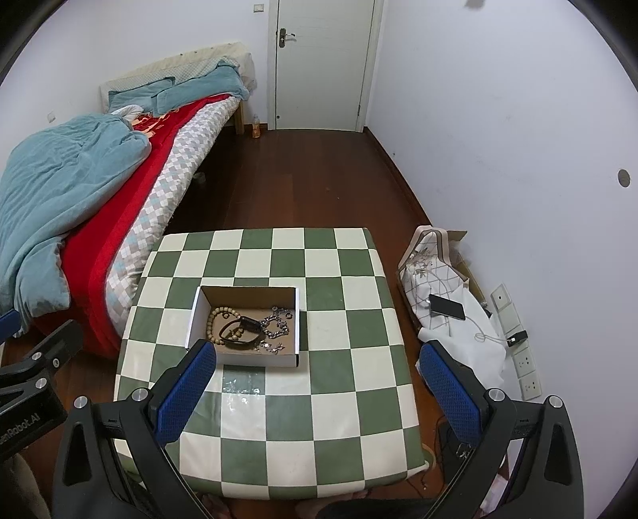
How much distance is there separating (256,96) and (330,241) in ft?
6.460

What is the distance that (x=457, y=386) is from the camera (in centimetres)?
7.3

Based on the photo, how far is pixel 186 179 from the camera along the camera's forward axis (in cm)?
77.8

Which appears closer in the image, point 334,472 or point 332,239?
point 334,472

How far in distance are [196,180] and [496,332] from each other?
6.026 ft

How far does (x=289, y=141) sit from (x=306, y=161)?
403mm

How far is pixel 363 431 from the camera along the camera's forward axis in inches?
13.12

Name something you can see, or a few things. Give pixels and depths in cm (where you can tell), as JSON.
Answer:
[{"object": "wooden bead bracelet", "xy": [214, 313]}, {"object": "shallow cardboard box", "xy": [297, 315], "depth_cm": 37.9}, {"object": "phone", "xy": [446, 307], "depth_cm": 76.4}, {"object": "green-and-white checkered table", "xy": [319, 418], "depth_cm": 34.4}, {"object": "black wristband", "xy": [243, 325], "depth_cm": 42.7}, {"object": "silver chain", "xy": [279, 325]}]

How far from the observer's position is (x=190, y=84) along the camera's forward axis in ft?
4.295

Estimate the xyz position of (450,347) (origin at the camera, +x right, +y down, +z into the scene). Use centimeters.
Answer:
(40.3, 23.2, 64.4)

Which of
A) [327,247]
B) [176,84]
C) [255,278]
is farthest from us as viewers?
[176,84]

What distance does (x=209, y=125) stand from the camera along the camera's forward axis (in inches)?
41.40

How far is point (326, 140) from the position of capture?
1.959 metres

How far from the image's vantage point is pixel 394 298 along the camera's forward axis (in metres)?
1.013

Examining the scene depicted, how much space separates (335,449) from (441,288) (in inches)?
27.58

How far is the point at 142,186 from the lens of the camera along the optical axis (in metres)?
0.628

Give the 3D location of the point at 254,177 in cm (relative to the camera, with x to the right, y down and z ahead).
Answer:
(-41.9, -62.0, 150.8)

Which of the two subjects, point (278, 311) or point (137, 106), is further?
point (137, 106)
